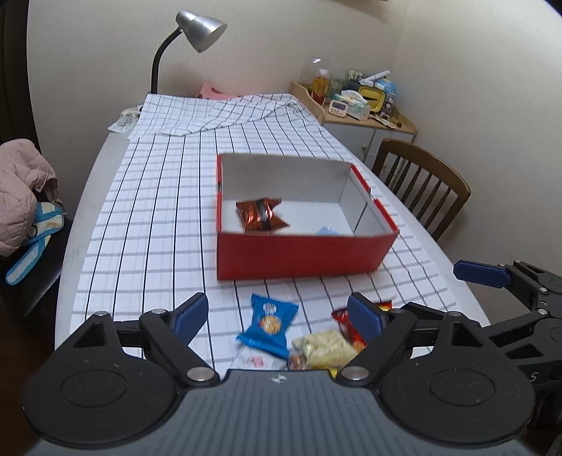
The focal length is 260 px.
In this photo, of the surface at (60, 253) and the surface at (236, 336), the one closer to the camera is the surface at (236, 336).
In this photo, of the surface at (356, 102) and the surface at (392, 341), the one closer to the camera is the surface at (392, 341).
In this photo, of the surface at (220, 215) and the surface at (347, 54), the one closer to the camera is the surface at (220, 215).
The Euclidean distance from the surface at (347, 54) to the surface at (220, 215) measures 1.243 meters.
As the crow flies, the surface at (356, 102) to the surface at (236, 336) is 1.078 meters.
In this image, the depth of the surface at (388, 45) is roughly 1.089 meters.
